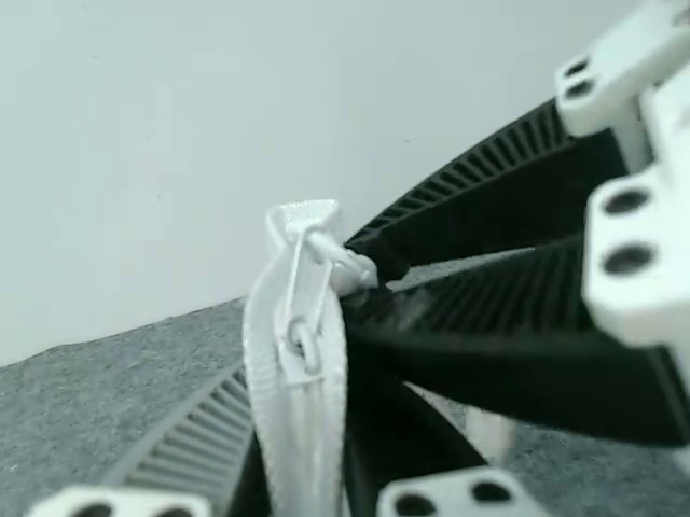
If you stretched a string from point (593, 351) straight to point (46, 157), how long would it be?
A) 466 mm
B) 293 mm
=> A
Measure how far point (169, 296) and point (405, 431) are from each other.
A) 61 mm
B) 121 mm
C) 474 mm
D) 239 mm
=> C
Determine whether point (46, 157) is located at a distance greater than 600 mm from the camera.
A) No
B) Yes
=> A
